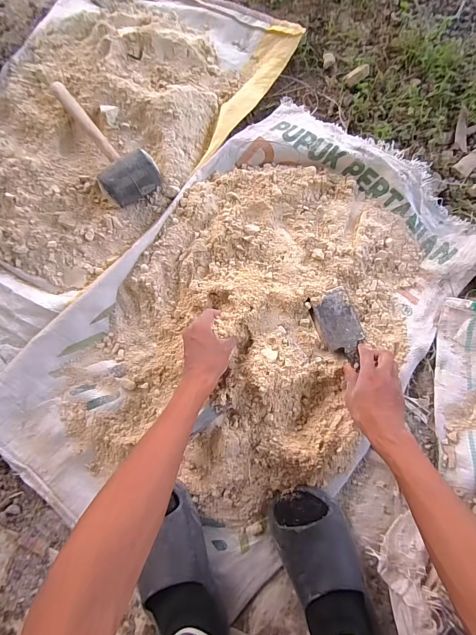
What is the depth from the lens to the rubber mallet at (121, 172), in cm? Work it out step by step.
Edge pixels: (51, 82), (147, 197)
True span across the view ≈ 27.7 cm
Span in pixels = √((147 − 51)² + (197 − 82)²) = 150 px
Focal length ≈ 310 px
Distance from the camera = focal length × true span / span in pixels = 310 × 27.7 / 150 = 57.2 cm
